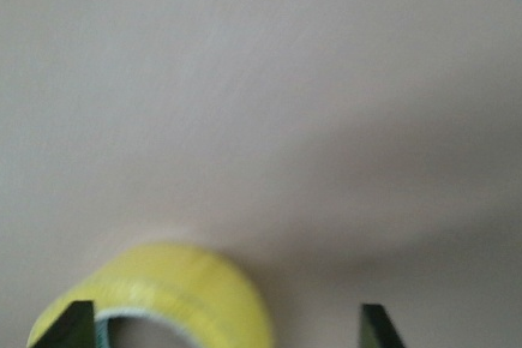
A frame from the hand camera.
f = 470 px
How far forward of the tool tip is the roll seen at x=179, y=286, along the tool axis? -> Roughly 4.6 cm
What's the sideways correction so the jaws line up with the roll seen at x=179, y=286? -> 2.7 cm to the left
